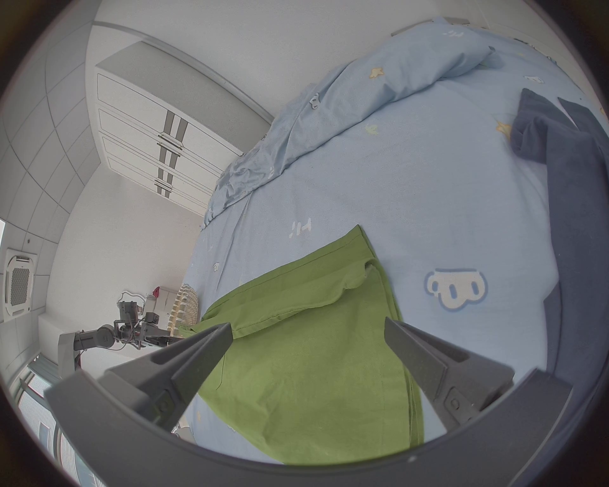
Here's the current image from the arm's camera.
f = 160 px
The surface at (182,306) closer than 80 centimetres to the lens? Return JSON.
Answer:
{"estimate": true}
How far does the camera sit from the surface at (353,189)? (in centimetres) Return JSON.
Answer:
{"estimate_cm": 23.0}
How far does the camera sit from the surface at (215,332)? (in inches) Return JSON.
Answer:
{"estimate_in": 2.9}
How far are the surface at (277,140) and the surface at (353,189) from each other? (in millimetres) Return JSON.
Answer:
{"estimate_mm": 366}
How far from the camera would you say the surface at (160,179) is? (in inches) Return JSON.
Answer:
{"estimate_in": 57.2}
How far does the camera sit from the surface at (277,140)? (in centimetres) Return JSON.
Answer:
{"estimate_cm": 45.6}
